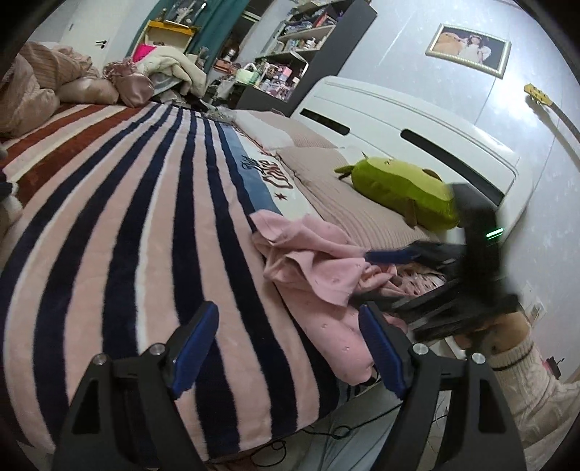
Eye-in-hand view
Distance of the point at 338,403 from the lens in metres?
Answer:
0.206
what is distance between the point at 195,152 and the point at 335,188
Measure in metres.
Answer:
0.399
How far does the camera sit from the point at 195,152 in metres?
Answer:
0.536
What distance is the point at 400,319 from the camera at in metres?
Answer:
0.149
